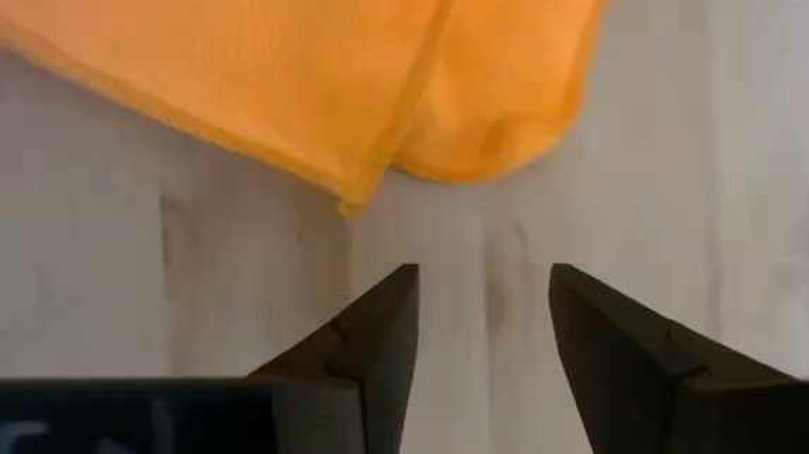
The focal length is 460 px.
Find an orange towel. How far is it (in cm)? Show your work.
Location: (336, 58)
Edge pixels: (69, 76), (580, 76)
Apparent span = 580 - 69 = 511 px
True span ≈ 14.2 cm
Depth = focal length × true span / apparent span = 460 × 14.2 / 511 = 12.8 cm
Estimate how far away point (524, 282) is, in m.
0.151
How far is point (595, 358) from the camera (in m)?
0.086
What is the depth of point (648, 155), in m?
0.163
